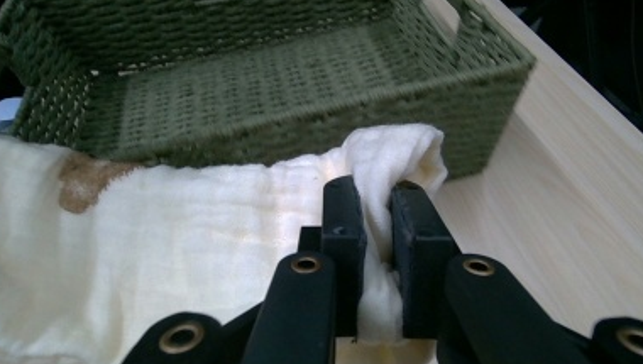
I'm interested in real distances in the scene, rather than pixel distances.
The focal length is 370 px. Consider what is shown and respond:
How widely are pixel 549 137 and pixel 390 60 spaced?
186 millimetres

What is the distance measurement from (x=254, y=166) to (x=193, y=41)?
1.264 feet

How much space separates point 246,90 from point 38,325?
13.81 inches

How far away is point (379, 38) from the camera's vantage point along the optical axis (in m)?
0.444

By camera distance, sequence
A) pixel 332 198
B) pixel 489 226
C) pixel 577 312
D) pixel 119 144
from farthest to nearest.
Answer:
1. pixel 119 144
2. pixel 489 226
3. pixel 577 312
4. pixel 332 198

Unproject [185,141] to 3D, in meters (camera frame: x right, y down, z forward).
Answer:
(-0.077, -0.023, 0.211)

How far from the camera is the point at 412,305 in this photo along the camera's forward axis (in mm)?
74

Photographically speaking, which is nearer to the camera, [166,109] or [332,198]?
[332,198]

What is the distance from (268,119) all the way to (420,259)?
0.161 m

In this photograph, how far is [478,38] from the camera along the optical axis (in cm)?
27.6

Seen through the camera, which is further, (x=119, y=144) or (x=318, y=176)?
(x=119, y=144)

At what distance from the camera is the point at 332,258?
7.3 cm

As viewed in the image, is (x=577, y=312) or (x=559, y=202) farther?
(x=559, y=202)

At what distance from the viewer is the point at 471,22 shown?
279 mm

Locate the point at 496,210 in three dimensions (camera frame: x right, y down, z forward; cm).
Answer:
(14.4, 2.4, 29.7)

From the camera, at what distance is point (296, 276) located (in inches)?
2.56

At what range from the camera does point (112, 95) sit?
0.427 metres

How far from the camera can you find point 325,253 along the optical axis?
0.241 ft

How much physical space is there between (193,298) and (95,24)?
410mm

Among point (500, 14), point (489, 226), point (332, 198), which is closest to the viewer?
point (332, 198)

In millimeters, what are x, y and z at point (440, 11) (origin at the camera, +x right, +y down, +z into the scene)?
(153, -219, 463)

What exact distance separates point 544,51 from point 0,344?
0.496 meters

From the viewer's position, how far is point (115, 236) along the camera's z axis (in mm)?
99
